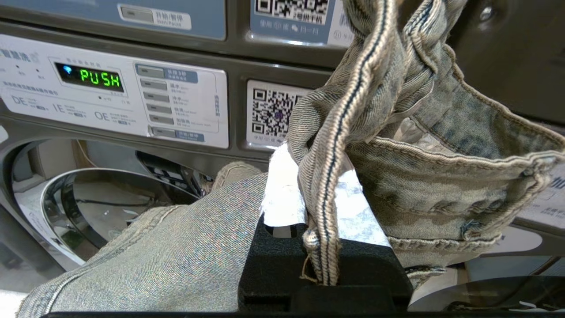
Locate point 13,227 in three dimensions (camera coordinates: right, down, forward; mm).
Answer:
(-662, 169, 699)

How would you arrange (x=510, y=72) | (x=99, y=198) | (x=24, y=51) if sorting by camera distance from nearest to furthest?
(x=510, y=72)
(x=24, y=51)
(x=99, y=198)

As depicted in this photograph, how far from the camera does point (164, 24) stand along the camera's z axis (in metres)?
0.254

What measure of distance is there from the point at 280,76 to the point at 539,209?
12.85 inches

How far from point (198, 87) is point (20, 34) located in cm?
17.9

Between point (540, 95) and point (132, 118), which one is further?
point (132, 118)

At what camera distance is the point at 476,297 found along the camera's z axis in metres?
0.487

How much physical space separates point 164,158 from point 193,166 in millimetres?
39

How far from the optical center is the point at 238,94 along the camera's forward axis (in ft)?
0.987

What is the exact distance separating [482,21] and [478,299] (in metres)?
0.476

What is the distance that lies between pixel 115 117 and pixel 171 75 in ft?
0.336

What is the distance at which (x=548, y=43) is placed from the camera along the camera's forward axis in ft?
0.706

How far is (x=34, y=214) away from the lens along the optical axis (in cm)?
55.2

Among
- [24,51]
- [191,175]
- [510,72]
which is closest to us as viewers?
[510,72]

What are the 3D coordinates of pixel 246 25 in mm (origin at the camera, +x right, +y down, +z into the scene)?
(-32, -117, 251)

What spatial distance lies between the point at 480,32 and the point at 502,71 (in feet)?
0.127

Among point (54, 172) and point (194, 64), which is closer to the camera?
point (194, 64)

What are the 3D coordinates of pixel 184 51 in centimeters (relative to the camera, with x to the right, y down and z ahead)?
(-9.3, -10.2, 27.1)

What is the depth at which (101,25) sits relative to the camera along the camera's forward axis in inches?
10.28

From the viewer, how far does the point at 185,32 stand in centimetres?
25.7

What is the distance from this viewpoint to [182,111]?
0.320m

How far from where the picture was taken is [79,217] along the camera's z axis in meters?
0.560

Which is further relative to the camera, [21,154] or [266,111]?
[21,154]
